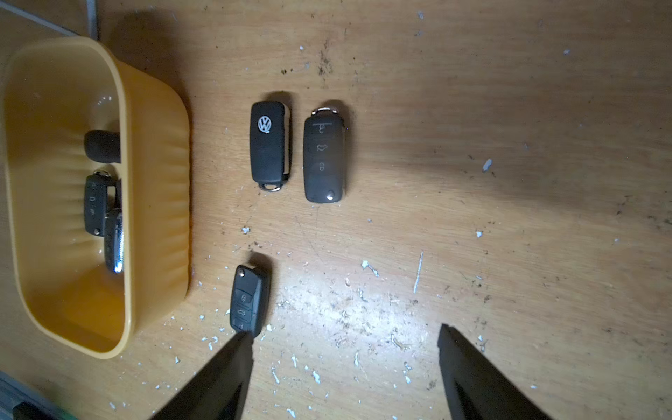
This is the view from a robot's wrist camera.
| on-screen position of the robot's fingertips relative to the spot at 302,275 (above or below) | below |
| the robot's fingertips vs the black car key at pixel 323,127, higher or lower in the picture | lower |
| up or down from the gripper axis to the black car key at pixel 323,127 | up |
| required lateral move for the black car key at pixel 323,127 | left |
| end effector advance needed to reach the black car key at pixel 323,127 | 11.9 cm |
